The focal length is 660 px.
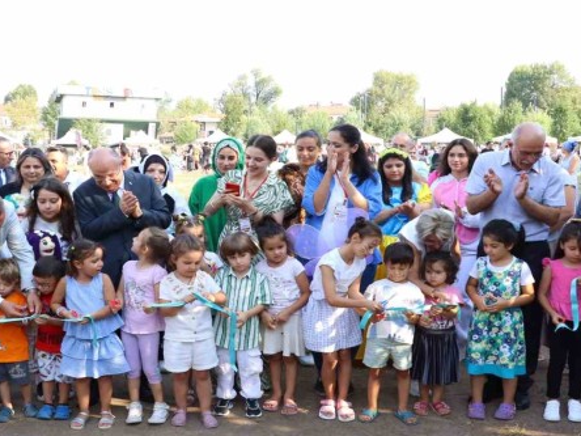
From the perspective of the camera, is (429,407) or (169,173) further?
(169,173)

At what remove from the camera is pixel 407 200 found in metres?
5.63

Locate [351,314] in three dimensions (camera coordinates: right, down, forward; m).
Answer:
(0.42, 0.68, 4.76)

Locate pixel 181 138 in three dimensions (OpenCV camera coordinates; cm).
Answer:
(-1182, -862, 7079)

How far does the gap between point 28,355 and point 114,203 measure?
48.3 inches

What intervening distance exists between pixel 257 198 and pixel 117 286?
1.23m

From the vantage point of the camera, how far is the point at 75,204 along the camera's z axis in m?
4.83

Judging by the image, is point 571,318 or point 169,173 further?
point 169,173

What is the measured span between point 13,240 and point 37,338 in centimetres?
72

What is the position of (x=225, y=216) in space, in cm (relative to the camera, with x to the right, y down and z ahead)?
(-52, -1, 527)

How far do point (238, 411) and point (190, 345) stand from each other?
0.66 m

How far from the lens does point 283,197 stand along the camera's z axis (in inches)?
202

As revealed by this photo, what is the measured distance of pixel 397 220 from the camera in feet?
18.2

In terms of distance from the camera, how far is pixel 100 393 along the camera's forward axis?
180 inches

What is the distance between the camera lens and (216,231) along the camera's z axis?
17.4 ft

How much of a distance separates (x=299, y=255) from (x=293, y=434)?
1357 millimetres

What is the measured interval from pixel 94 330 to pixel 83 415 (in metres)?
0.59

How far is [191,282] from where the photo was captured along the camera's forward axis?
4.49 meters

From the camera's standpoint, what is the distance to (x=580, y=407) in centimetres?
477

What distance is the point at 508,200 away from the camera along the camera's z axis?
4966 millimetres
